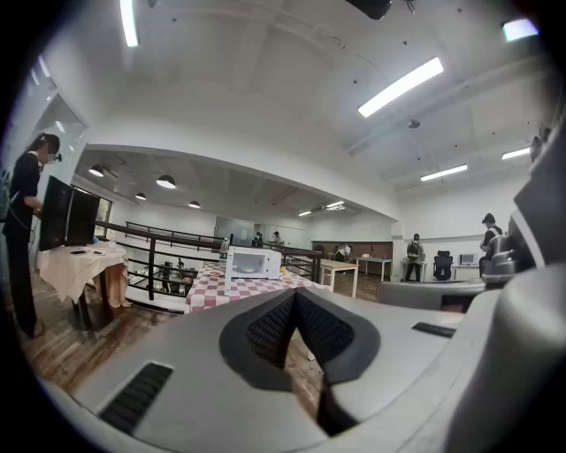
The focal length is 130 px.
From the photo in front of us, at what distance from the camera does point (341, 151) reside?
2.804 m

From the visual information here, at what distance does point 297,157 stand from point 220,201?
416.0 centimetres

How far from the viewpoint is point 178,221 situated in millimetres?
4396

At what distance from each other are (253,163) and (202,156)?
75.6 centimetres

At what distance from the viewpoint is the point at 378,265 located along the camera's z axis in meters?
4.338

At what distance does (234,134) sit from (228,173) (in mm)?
2219

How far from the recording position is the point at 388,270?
13.211 ft

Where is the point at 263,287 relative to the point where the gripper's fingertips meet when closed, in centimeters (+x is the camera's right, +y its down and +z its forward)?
(-20.9, 43.9, 81.6)

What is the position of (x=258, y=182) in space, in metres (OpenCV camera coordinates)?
(-1.054, -1.279, 4.203)

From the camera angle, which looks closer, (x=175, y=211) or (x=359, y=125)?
(x=359, y=125)

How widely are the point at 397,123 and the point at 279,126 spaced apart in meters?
2.106

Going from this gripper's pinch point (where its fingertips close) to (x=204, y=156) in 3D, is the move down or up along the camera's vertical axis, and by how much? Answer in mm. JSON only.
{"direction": "up", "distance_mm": 976}

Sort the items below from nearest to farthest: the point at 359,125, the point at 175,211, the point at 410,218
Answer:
the point at 359,125
the point at 410,218
the point at 175,211

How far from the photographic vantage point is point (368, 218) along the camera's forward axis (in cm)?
511.2

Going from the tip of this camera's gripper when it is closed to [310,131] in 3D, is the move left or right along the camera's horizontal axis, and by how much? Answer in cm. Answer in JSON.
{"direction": "right", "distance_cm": 40.2}

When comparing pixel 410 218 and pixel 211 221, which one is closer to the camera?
pixel 410 218

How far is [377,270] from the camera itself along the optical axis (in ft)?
14.260

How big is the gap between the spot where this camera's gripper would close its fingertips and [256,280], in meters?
1.066

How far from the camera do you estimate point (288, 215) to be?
227.47 inches

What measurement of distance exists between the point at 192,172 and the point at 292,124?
3414mm

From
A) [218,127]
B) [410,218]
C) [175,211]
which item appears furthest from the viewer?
[175,211]

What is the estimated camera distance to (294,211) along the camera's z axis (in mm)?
5857

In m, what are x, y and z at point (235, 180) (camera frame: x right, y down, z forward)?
(-1.826, -1.379, 4.115)

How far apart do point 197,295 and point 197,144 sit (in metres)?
1.964

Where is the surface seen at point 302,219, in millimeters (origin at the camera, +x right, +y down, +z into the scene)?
(536, -77, 5844)

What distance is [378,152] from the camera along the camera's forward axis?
258.8 centimetres
